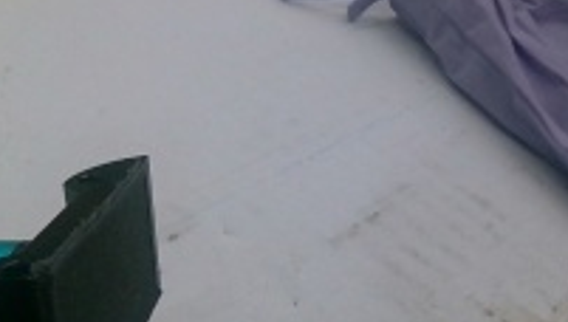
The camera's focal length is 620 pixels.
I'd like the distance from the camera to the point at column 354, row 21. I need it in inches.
13.5 inches.
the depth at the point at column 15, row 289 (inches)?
2.7 inches.
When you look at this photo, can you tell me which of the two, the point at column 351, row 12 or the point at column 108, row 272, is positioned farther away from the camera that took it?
The point at column 351, row 12.
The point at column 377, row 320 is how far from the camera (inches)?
7.9 inches.
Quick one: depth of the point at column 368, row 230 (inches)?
9.0 inches.
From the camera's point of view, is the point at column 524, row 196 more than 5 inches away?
Yes.
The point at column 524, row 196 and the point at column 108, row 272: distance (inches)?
8.3 inches.
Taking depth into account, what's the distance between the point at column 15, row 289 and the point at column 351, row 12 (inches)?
11.7 inches.
